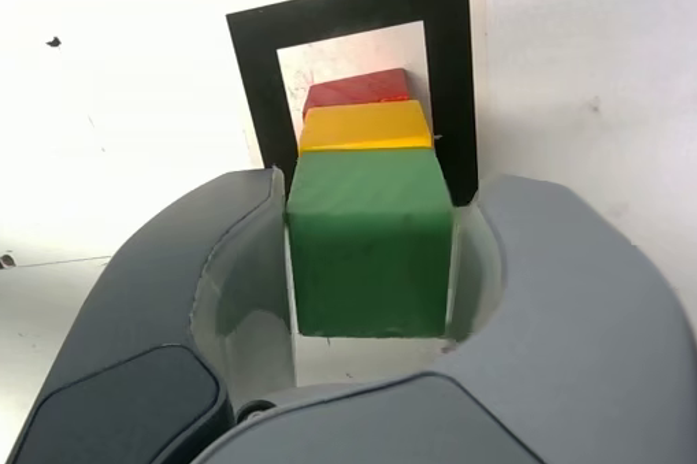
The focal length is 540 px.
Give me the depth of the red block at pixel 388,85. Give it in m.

0.217

